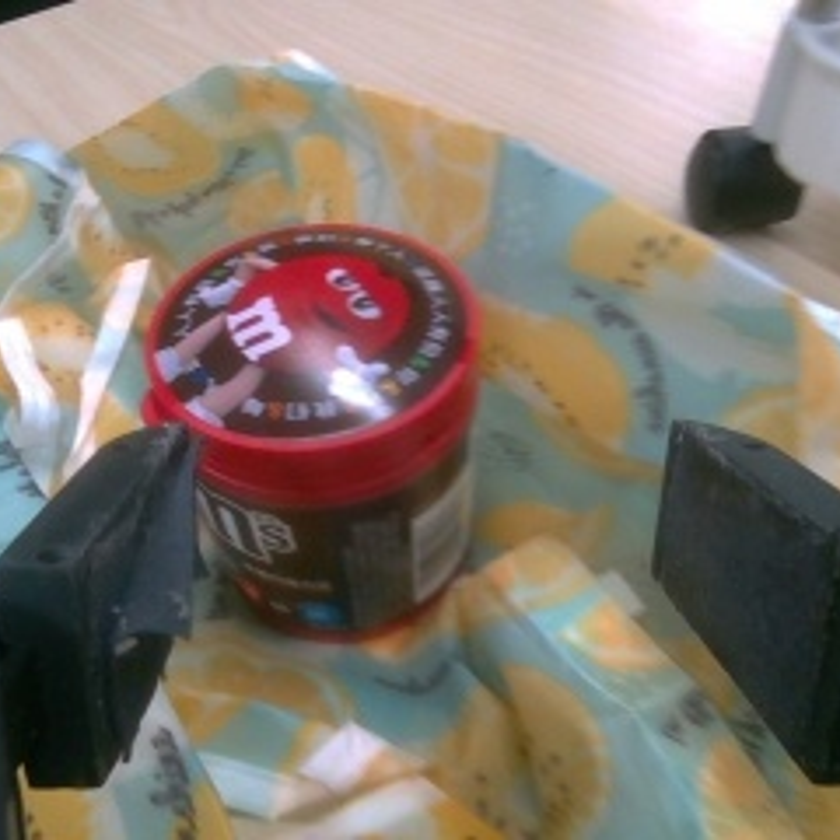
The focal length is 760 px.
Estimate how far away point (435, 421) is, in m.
0.132
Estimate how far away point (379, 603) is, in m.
0.163
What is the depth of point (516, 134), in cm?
32.8
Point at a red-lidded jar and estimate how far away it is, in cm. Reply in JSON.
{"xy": [313, 348], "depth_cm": 13.6}
